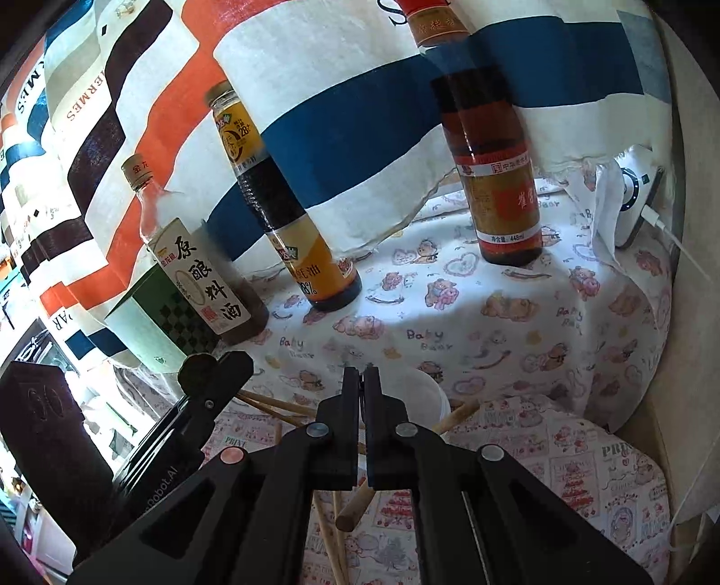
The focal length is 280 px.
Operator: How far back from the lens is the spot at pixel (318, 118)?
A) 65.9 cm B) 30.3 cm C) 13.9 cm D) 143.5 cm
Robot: C
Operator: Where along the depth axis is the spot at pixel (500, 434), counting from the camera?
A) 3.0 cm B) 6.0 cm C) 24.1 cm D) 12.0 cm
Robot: C
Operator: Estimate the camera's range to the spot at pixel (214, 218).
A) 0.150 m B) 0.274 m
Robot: B
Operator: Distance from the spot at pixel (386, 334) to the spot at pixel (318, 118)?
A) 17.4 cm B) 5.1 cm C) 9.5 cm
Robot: A
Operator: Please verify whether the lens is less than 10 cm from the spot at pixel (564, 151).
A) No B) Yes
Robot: A
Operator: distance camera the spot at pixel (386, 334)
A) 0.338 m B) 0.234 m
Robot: B
